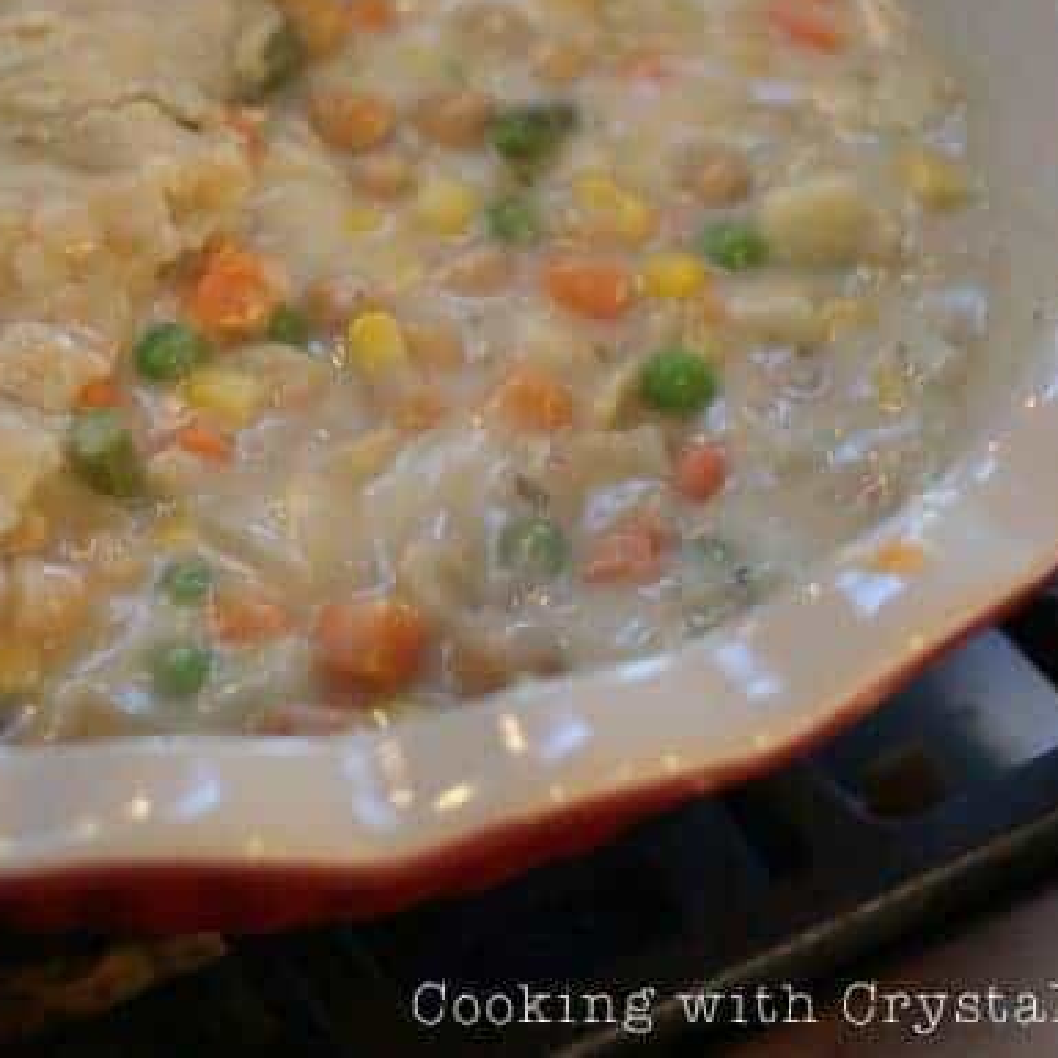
Q1. Can you estimate how wide the diced potato at (820,221) actually is in inches?
A1. 0.6 in.

